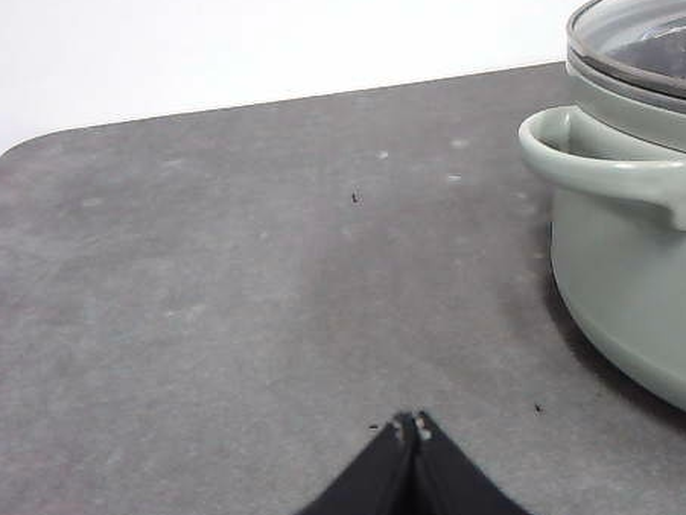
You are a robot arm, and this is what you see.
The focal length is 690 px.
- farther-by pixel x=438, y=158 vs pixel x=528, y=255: 0.156 m
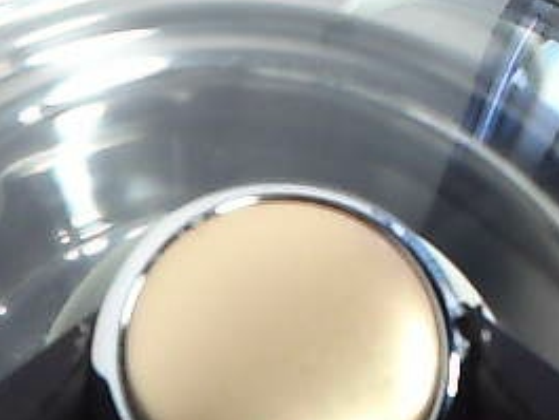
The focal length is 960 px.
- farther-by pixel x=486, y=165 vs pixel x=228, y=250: 0.079 m
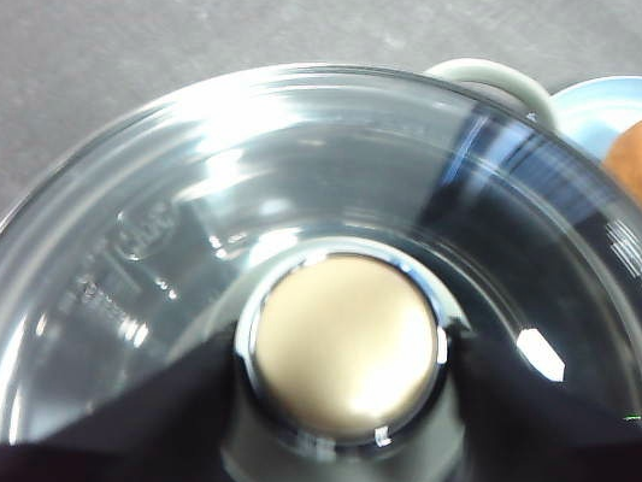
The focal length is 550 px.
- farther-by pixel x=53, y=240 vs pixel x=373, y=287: 0.082 m
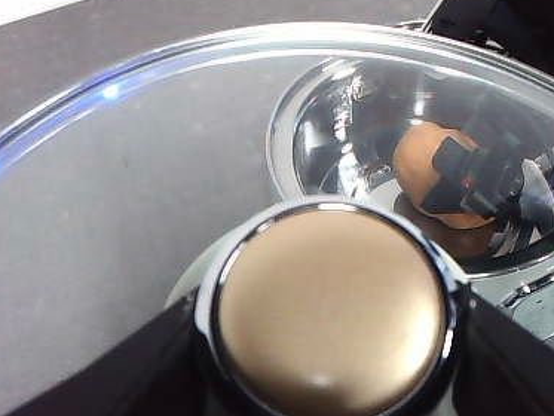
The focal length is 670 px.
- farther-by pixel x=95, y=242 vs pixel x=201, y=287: 0.402 m
